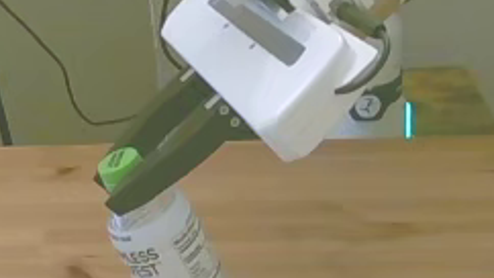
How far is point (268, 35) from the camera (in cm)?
49.8
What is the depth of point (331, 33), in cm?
45.4
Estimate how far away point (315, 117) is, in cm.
44.6
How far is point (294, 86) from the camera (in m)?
0.444
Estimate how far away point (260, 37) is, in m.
0.503
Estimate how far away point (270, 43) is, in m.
0.491
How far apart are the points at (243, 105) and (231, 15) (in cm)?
10.5
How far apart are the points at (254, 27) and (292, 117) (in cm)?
10.2
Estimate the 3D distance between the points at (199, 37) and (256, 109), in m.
0.116
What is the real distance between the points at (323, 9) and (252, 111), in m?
0.082
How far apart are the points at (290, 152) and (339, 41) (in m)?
0.067
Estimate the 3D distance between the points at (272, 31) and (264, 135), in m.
0.088
